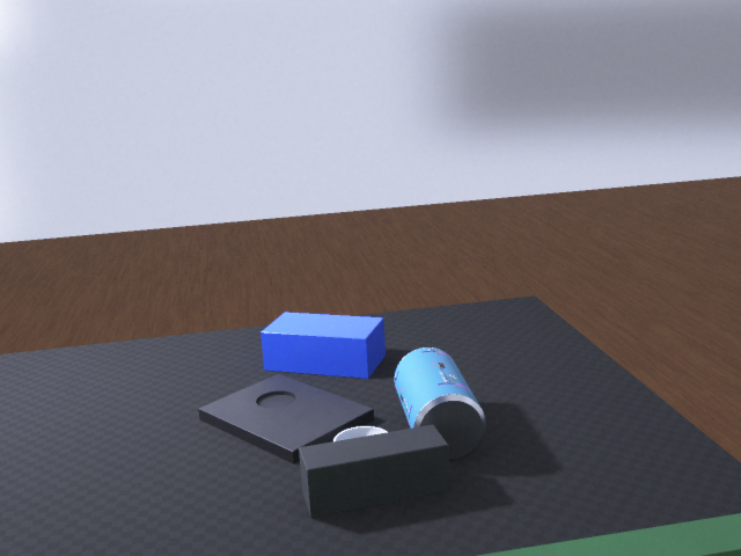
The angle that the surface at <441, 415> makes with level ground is 90 deg.
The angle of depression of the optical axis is 17 deg.
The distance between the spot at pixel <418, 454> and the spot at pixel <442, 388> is 7.9 centimeters.
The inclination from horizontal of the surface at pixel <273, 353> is 90 deg.
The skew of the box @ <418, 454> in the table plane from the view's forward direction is 76 deg.
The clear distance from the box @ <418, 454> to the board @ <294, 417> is 5.2 centimeters.
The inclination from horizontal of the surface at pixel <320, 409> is 0 deg.
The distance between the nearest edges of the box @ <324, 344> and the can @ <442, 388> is 8.3 centimeters.
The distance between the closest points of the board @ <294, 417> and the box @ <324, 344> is 3.3 centimeters.
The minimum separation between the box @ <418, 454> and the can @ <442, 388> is 0.6 centimeters.
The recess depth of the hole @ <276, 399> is 0.5 centimeters.
